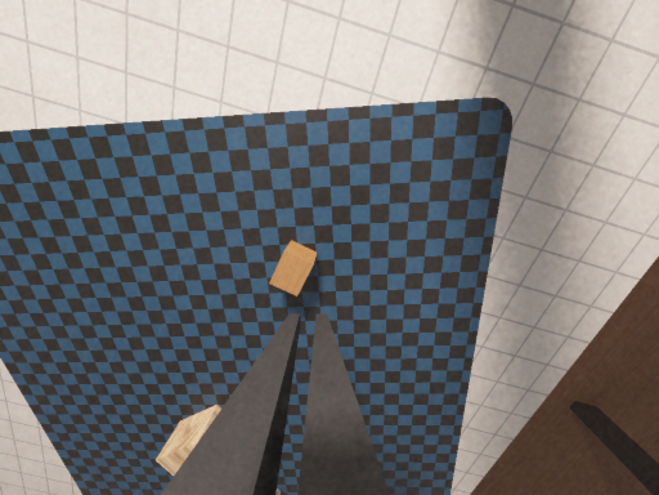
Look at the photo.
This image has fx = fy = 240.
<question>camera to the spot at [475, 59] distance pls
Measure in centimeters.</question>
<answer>11.9</answer>
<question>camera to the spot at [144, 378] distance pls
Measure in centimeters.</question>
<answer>19.4</answer>
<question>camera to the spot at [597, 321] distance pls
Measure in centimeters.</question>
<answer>16.2</answer>
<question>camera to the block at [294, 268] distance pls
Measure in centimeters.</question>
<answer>13.6</answer>
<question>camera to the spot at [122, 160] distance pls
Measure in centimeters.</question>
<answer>14.1</answer>
